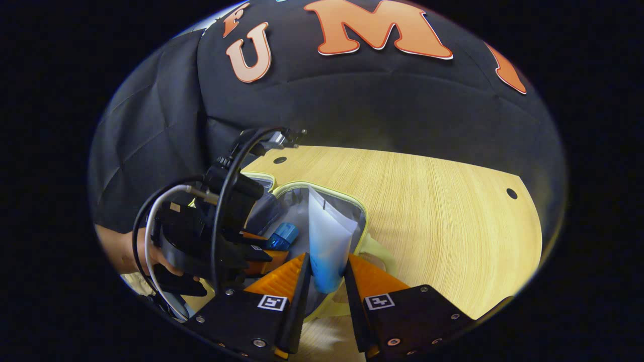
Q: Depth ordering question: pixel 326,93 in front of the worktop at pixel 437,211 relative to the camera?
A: no
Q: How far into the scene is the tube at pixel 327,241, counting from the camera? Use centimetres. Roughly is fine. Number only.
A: 10
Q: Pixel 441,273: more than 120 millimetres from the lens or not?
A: yes
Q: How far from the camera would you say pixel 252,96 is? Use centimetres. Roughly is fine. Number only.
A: 52
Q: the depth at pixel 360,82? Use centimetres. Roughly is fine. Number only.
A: 35
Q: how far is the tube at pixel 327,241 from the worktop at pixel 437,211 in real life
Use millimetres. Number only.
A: 320
